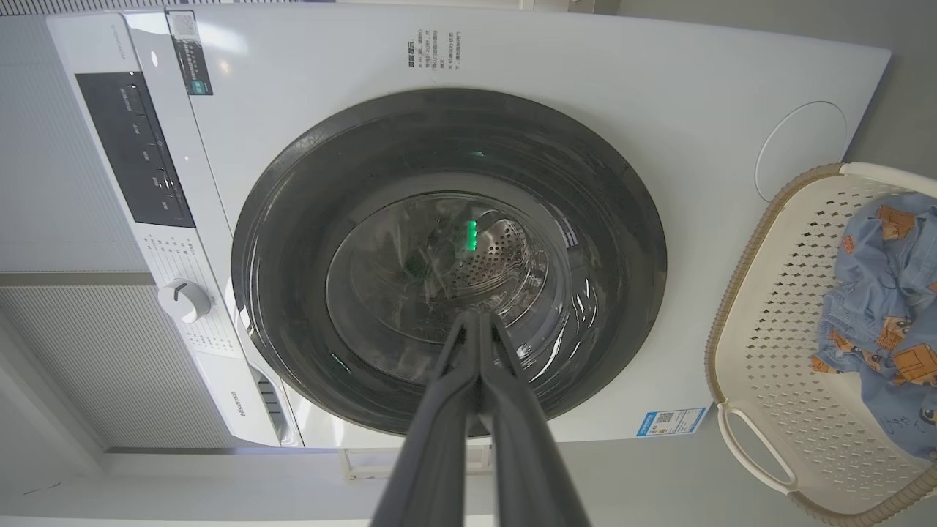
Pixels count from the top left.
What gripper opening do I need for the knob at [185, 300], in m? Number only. 0.05
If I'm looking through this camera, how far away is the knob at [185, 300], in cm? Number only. 40
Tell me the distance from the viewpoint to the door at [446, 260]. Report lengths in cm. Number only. 45
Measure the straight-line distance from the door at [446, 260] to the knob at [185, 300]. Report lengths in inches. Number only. 12
